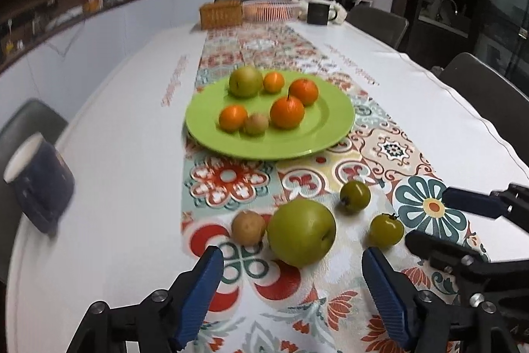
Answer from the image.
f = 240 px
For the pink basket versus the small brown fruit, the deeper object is the pink basket.
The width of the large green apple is 46 millimetres.
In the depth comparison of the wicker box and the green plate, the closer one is the green plate.
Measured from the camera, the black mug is 707 millimetres away.
